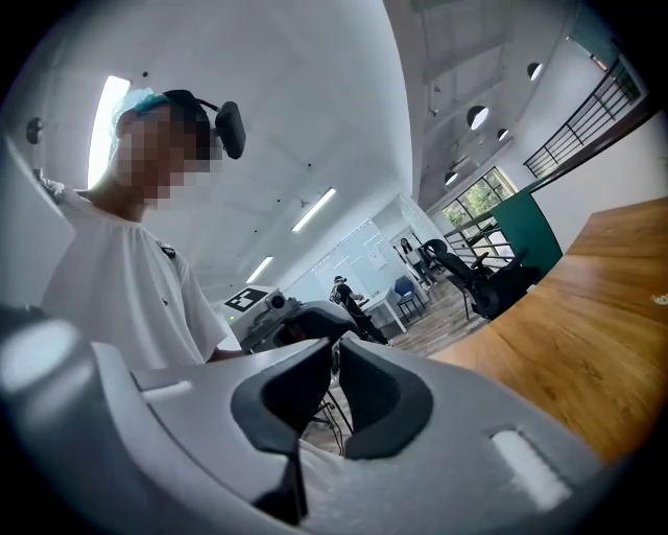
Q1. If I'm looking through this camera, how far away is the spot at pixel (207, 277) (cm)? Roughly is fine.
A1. Estimated at 418cm.

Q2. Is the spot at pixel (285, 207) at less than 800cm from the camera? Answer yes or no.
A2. Yes

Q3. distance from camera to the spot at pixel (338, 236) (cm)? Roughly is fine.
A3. Around 398cm.

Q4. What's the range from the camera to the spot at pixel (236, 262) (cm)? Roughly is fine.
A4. Roughly 455cm.

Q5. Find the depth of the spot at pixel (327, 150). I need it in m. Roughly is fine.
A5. About 2.78m from the camera.

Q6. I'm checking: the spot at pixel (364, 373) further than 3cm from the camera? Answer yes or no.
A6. Yes

